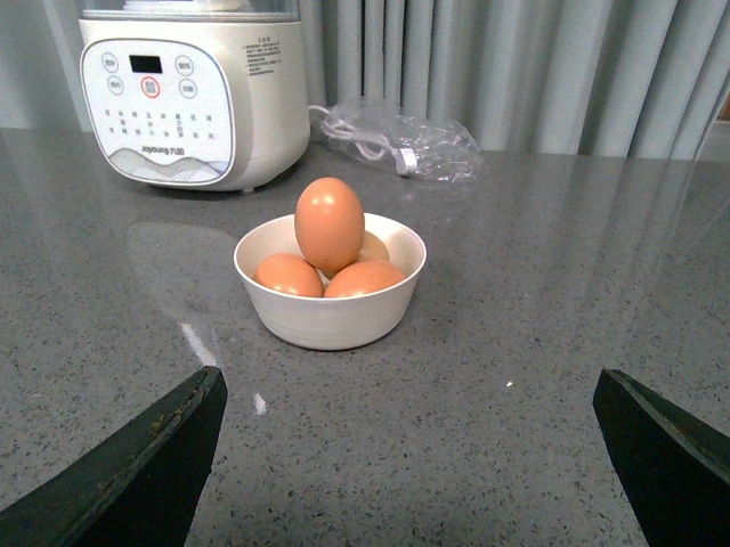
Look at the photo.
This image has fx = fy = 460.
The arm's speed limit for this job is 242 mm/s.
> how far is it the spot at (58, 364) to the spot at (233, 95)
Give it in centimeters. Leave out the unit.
27.4
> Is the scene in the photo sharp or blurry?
Mostly sharp and clear.
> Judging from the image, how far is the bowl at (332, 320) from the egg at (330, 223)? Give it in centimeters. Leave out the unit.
5.7
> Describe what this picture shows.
A white bowl of brown eggs sits on a speckled grey surface, with a white kitchen appliance and a clear plastic bag holding a white cord behind it, and dark gripper fingers at the lower edges.
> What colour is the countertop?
The countertop is dark grey with small speckles.
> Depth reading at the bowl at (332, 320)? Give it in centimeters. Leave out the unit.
25.0
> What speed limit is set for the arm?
The arm's speed limit is 242 mm/s.
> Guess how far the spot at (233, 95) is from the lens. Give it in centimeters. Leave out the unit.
41.7
